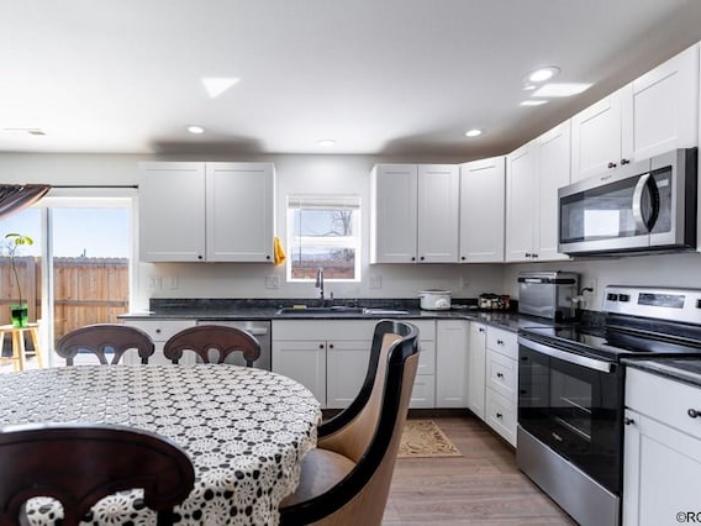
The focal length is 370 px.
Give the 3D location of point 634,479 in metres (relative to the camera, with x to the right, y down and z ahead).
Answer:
(1.15, 0.88, 1.54)

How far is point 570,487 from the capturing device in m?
1.85

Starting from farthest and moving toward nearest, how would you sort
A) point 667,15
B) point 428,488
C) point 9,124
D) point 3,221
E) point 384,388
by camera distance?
point 3,221 → point 9,124 → point 428,488 → point 667,15 → point 384,388

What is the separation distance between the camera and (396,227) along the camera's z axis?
337 centimetres

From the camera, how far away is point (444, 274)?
372cm

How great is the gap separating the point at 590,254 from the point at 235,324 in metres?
2.51

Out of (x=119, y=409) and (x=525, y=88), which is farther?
(x=525, y=88)

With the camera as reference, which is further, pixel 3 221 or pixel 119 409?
pixel 3 221

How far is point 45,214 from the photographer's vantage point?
3.48 m

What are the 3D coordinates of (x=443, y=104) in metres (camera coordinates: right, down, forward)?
(0.65, -1.11, 2.60)

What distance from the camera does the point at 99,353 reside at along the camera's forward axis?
1.81 meters

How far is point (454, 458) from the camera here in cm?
247

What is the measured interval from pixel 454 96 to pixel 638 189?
1.23 metres

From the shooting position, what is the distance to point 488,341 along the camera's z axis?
2.79m

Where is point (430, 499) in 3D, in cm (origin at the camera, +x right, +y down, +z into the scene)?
(43, 130, 204)

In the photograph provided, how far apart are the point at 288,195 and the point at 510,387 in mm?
2513

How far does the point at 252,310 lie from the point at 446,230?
1.93 meters

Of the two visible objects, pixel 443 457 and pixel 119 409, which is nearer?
pixel 119 409

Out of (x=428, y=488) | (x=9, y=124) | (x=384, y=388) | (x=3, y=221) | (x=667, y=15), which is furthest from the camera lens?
(x=3, y=221)

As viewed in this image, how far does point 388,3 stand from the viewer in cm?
160

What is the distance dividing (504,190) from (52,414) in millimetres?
3254

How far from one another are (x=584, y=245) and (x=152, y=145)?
3514 millimetres

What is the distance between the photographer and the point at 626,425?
157cm
